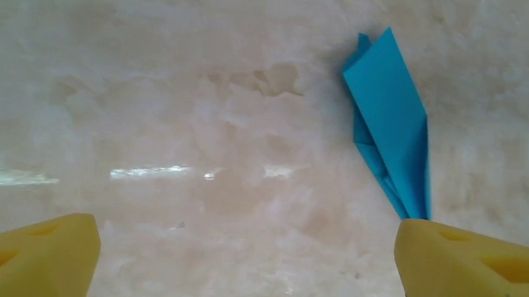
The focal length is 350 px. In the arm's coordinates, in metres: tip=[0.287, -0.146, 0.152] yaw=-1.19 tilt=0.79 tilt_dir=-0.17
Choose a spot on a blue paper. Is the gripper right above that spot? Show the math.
Blue paper: at (389, 115)
Spot straight below the gripper: (143, 199)
Offset right in the image ≈ 0.203 m
Offset up in the image ≈ 0.068 m
Image right, in the arm's axes = (cos(yaw), sin(yaw)) = (cos(-1.19), sin(-1.19)) = (0.372, -0.928)
Image up, in the arm's axes = (-sin(yaw), cos(yaw)) = (0.928, 0.372)
Move = offset right × image right + offset up × image up = 0.203 × (0.372, -0.928) + 0.068 × (0.928, 0.372) = (0.139, -0.163) m
New position = tip + move = (0.287, -0.146) + (0.139, -0.163) = (0.426, -0.309) m
Distance to move = √(0.139² + (-0.163)²) = 0.214 m
Lined up (within 0.02 m)? 0.214 ≥ 0.02, so no
